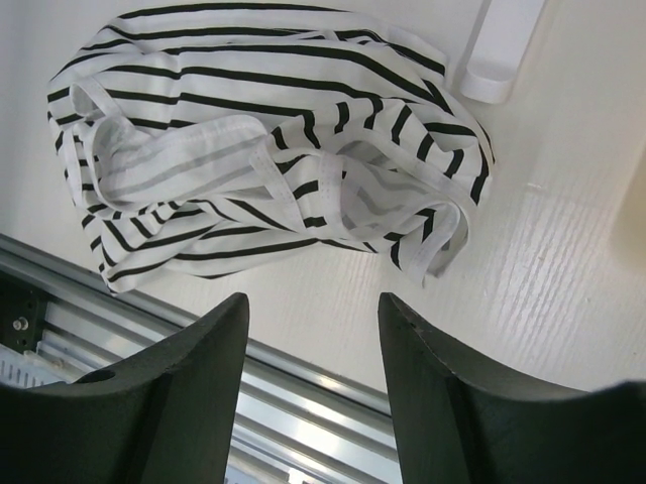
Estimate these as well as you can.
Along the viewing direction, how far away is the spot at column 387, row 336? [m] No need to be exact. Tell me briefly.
The spot at column 387, row 336 has a depth from the camera of 0.13 m.
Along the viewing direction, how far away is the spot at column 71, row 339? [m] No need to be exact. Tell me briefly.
The spot at column 71, row 339 has a depth from the camera of 0.39 m.
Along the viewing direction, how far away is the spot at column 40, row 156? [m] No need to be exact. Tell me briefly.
The spot at column 40, row 156 has a depth from the camera of 0.37 m.
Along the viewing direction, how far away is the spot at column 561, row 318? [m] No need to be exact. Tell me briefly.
The spot at column 561, row 318 has a depth from the camera of 0.26 m.
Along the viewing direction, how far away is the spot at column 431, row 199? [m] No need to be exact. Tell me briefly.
The spot at column 431, row 199 has a depth from the camera of 0.21 m.
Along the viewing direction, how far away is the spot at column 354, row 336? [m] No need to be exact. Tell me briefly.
The spot at column 354, row 336 has a depth from the camera of 0.30 m.
